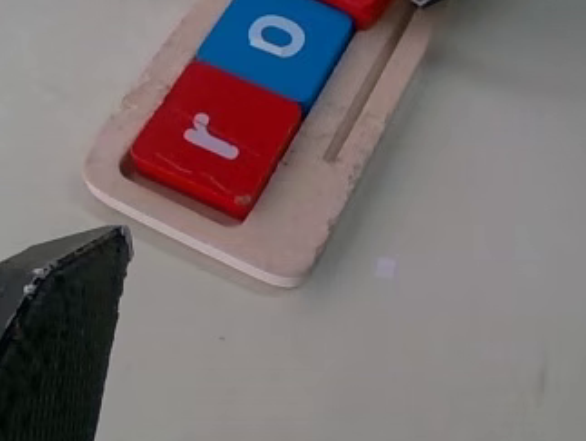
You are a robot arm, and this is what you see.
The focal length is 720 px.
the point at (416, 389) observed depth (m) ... 0.16
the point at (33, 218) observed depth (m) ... 0.17
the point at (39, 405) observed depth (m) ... 0.07
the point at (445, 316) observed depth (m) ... 0.17
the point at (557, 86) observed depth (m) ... 0.19
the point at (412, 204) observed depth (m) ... 0.18
